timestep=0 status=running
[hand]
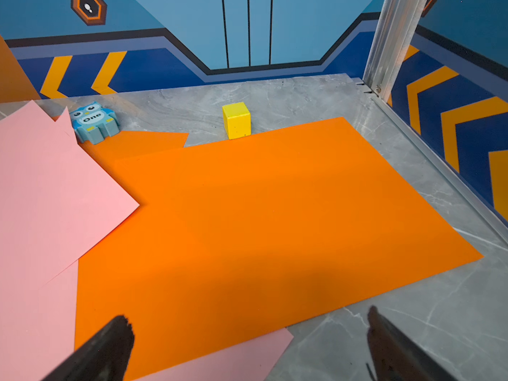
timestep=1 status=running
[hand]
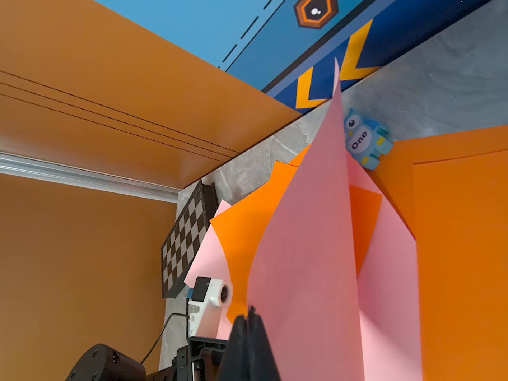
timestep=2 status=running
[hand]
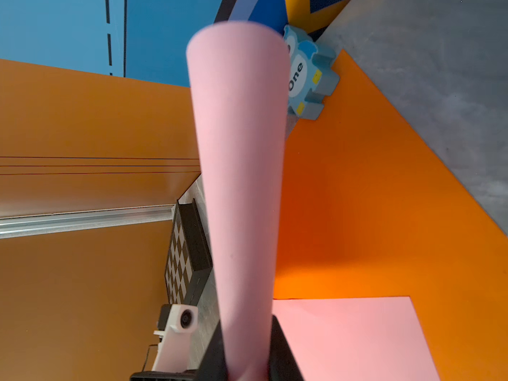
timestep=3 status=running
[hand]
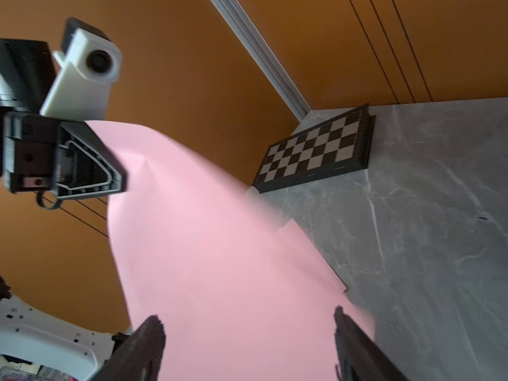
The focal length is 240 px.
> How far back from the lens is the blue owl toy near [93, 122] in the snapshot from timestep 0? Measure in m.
Depth: 0.309 m.
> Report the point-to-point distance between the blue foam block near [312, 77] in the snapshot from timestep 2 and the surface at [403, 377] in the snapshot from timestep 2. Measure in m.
My estimate is 0.198 m.
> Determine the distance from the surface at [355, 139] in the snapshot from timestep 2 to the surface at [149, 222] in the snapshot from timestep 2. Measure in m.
Approximately 0.762 m.
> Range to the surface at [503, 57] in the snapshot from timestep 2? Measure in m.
It's 0.109 m away.
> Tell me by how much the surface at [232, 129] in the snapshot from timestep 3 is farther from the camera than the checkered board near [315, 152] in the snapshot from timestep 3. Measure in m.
0.201 m more distance.
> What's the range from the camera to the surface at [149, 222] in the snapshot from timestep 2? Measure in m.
I'd estimate 0.797 m.
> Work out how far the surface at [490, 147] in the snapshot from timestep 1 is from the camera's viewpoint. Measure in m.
I'd say 0.213 m.
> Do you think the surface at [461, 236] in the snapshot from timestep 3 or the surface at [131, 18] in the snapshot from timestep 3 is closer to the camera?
The surface at [461, 236] in the snapshot from timestep 3, it seems.
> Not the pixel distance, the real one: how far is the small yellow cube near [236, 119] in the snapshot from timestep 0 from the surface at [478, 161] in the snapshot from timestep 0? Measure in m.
Approximately 0.290 m.
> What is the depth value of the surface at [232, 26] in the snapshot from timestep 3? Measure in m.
Depth: 0.711 m.
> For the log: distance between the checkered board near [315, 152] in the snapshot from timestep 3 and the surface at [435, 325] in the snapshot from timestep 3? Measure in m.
Estimated: 0.384 m.
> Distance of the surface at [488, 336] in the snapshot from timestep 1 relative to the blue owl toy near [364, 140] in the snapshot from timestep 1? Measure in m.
Somewhere around 0.195 m.
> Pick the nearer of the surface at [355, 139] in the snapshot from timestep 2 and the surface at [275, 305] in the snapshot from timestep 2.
I'd say the surface at [355, 139] in the snapshot from timestep 2.
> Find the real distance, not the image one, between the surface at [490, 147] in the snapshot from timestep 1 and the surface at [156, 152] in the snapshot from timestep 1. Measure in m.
It's about 0.598 m.
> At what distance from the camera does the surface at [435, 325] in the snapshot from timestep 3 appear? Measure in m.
Approximately 0.281 m.
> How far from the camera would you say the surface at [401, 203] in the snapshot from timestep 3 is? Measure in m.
Depth: 0.399 m.
